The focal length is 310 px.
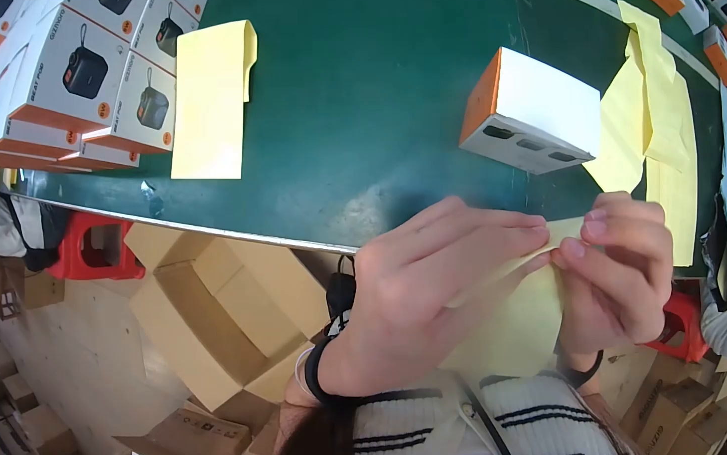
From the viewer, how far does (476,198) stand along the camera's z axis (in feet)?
1.002

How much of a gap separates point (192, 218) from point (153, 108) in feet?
0.473

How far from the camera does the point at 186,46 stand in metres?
0.289

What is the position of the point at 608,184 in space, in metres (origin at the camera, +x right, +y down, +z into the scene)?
(0.301, -0.049, 0.284)

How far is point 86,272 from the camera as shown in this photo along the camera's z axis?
860 millimetres

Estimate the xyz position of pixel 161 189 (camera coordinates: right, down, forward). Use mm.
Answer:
(-261, -47, 333)

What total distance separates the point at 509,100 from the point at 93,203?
1.835 feet

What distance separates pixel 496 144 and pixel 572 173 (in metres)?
0.108

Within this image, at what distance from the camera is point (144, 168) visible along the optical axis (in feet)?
1.093

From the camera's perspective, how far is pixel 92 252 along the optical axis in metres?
1.131

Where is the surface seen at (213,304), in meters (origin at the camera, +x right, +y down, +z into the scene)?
(-0.603, 0.316, 1.108)

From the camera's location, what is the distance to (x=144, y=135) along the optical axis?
0.884ft

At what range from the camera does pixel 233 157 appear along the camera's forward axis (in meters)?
0.317

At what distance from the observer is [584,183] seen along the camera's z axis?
290 millimetres

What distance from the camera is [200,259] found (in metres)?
1.111
